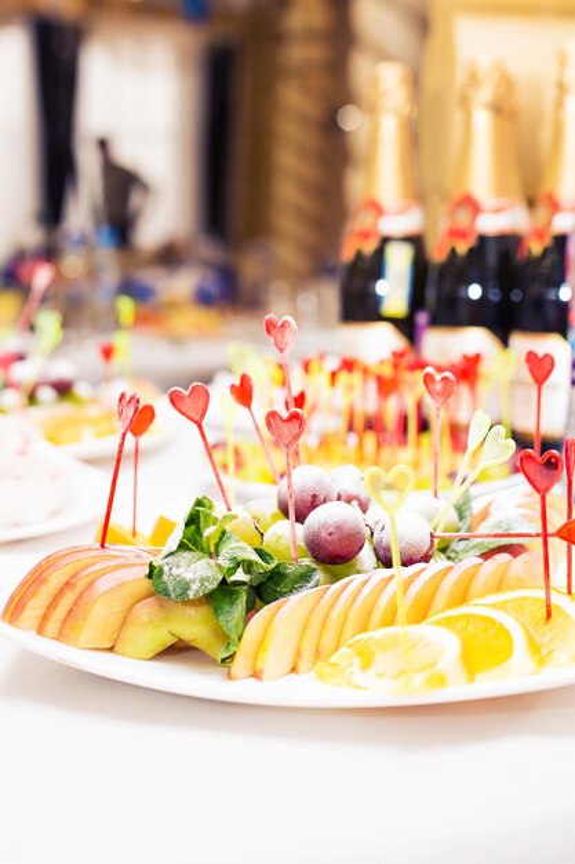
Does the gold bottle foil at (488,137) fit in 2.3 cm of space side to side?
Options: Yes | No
No
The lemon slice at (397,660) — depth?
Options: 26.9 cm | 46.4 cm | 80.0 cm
80.0 cm
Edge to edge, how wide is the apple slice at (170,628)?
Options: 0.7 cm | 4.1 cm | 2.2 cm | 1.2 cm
2.2 cm
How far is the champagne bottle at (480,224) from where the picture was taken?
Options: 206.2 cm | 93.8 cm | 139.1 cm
139.1 cm
